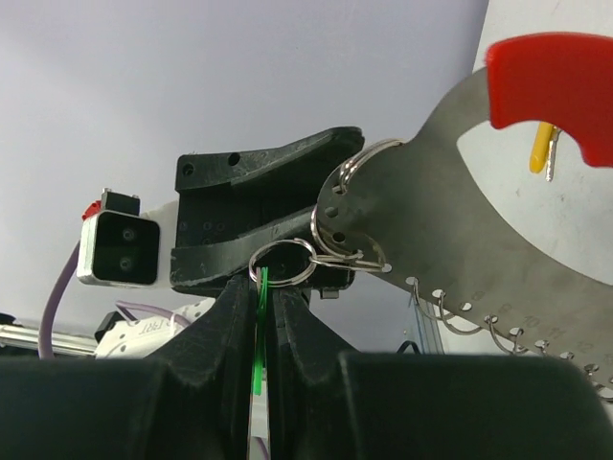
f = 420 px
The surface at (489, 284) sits 15 centimeters from the camera.
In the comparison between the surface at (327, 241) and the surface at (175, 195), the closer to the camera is the surface at (327, 241).
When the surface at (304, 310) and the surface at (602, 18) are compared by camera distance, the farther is the surface at (602, 18).
